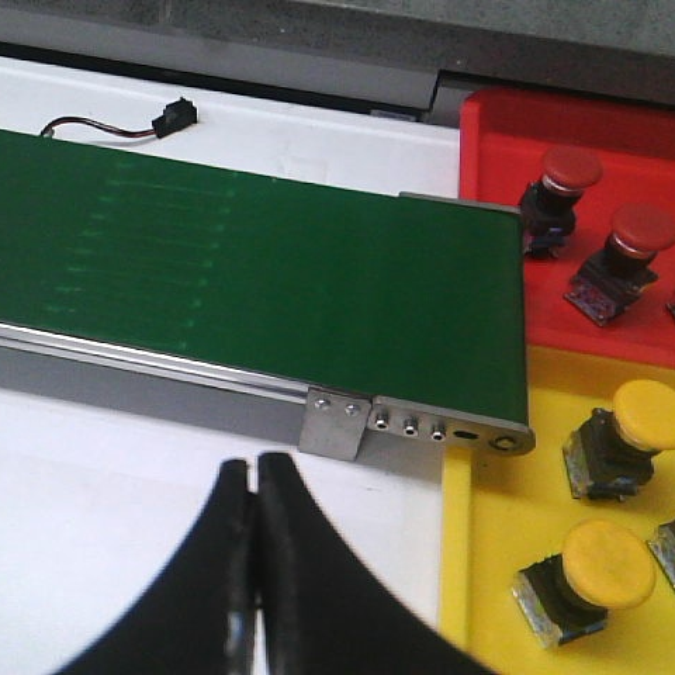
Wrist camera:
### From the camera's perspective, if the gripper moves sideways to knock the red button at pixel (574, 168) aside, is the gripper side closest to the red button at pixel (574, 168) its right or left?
Right.

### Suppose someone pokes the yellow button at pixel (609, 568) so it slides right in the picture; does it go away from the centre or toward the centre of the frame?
Away from the centre.

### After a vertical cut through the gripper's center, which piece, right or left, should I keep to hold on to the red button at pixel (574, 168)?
Right.

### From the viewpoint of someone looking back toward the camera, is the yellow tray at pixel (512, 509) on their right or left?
Left.

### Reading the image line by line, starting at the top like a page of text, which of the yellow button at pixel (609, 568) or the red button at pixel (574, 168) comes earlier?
The red button.

